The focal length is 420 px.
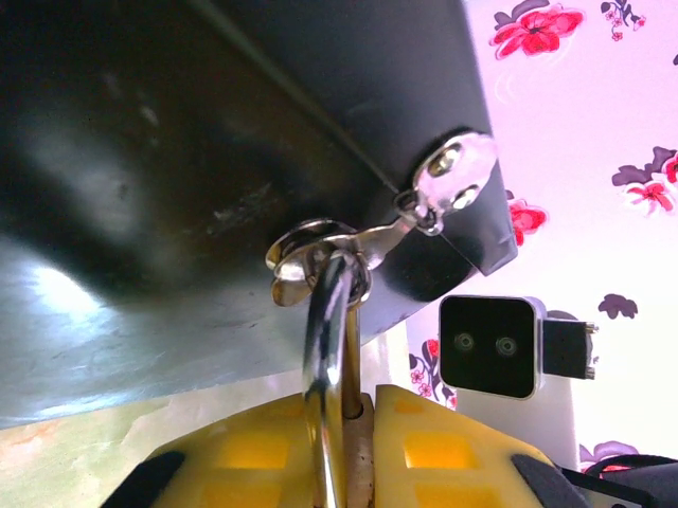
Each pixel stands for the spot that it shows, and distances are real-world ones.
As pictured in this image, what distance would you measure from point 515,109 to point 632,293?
0.960 ft

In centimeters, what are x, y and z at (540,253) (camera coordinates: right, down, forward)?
(27.7, 0.0, 56.9)

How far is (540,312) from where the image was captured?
175mm

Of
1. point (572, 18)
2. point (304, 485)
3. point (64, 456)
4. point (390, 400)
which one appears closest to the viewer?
point (304, 485)

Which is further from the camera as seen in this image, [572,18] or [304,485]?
[572,18]

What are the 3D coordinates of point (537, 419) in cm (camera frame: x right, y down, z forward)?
(8.3, 7.0, 17.3)

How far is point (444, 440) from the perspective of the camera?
7.0 centimetres

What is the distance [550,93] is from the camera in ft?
1.887

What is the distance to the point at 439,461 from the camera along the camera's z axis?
68mm

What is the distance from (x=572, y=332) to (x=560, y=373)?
0.057ft

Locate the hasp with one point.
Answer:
(445, 186)

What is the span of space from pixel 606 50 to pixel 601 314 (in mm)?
352

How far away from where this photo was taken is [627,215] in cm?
53.1

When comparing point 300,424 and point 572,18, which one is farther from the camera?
point 572,18

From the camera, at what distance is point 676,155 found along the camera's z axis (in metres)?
0.515

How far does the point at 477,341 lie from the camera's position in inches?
7.15

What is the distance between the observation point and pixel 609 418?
52.6 centimetres

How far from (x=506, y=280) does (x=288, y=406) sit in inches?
22.05
